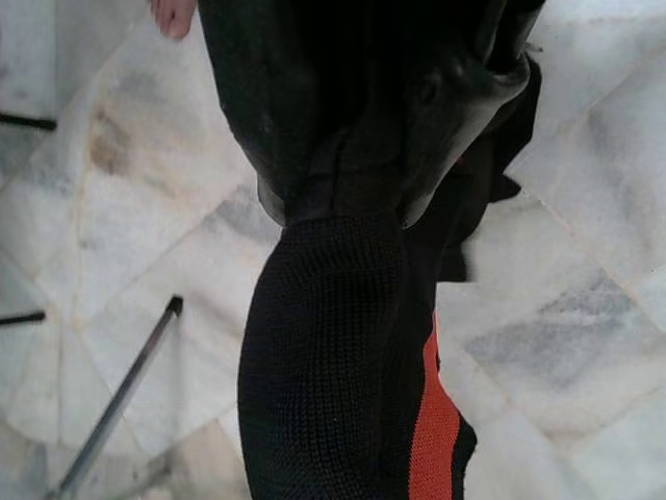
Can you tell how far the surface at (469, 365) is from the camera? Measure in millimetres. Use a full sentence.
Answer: The z-distance from the camera to the surface at (469, 365) is 683 millimetres.
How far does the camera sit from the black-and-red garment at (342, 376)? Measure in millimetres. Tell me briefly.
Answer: The black-and-red garment at (342, 376) sits 63 millimetres from the camera.
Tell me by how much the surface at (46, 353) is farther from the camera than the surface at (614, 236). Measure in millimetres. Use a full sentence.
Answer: The range offset of the surface at (46, 353) beyond the surface at (614, 236) is 305 millimetres.
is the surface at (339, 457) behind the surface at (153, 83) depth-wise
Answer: No
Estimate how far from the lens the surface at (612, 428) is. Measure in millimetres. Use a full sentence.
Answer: The picture puts the surface at (612, 428) at a depth of 656 millimetres.
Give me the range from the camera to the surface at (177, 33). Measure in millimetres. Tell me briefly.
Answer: The surface at (177, 33) sits 645 millimetres from the camera.
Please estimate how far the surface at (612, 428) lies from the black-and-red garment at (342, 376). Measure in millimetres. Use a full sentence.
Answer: Measured point to point, the surface at (612, 428) and the black-and-red garment at (342, 376) are 783 millimetres apart.
